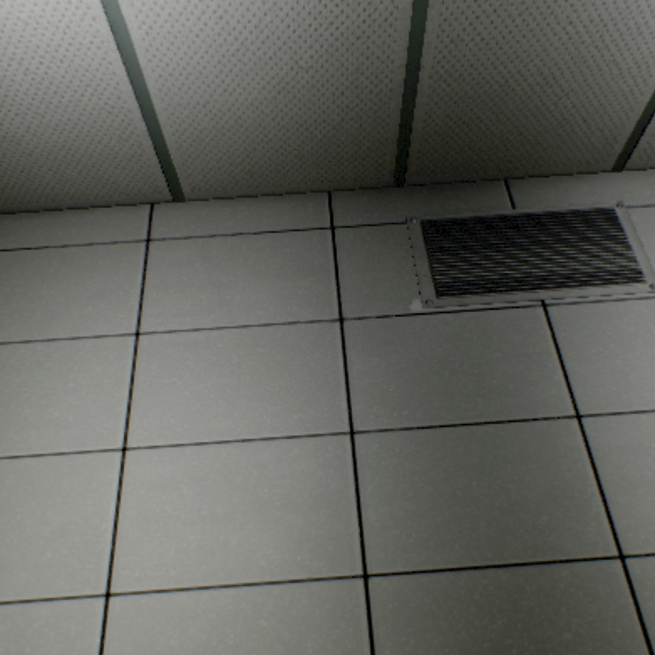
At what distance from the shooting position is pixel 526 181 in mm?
2555

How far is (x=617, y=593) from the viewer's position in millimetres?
1577

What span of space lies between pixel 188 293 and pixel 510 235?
4.57ft

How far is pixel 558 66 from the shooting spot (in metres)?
2.11

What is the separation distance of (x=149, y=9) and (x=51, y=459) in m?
1.55

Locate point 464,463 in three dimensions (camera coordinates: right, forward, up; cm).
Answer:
(48, 182, -48)

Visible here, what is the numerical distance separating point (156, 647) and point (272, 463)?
2.17 ft

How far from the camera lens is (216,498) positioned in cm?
177

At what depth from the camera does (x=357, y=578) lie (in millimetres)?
1618

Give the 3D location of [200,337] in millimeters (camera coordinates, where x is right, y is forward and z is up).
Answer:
(-504, 2127, -50)

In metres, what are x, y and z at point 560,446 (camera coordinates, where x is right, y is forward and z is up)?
(0.81, 1.85, -0.42)

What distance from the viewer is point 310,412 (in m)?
1.94

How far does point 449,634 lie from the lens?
152cm

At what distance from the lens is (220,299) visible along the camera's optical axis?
2.23 m

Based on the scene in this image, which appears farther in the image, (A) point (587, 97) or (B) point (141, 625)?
(A) point (587, 97)

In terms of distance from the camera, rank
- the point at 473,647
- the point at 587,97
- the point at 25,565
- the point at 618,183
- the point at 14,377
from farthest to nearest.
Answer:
the point at 618,183, the point at 587,97, the point at 14,377, the point at 25,565, the point at 473,647

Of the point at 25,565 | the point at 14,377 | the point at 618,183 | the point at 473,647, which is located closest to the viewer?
the point at 473,647

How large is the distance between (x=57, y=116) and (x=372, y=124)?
47.8 inches

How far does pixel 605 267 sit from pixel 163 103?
1.87 m

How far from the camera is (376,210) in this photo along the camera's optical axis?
2.48 m

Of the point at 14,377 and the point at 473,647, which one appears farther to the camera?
the point at 14,377

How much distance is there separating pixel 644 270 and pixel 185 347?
74.6 inches

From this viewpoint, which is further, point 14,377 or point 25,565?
point 14,377
